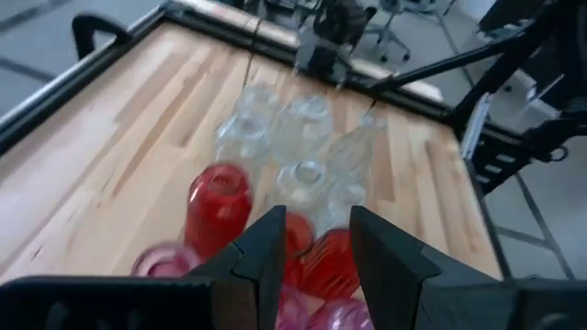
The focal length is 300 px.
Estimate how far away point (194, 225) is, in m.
0.228
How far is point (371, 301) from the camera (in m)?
0.085
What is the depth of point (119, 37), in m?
0.542
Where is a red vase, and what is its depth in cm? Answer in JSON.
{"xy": [221, 196], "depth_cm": 21.3}
